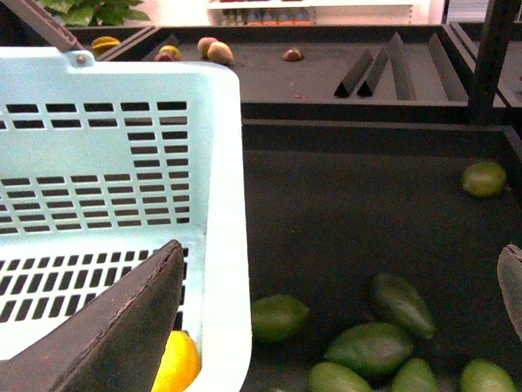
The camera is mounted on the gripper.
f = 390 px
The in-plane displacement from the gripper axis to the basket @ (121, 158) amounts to 18.5 cm to the left and 10.0 cm down.
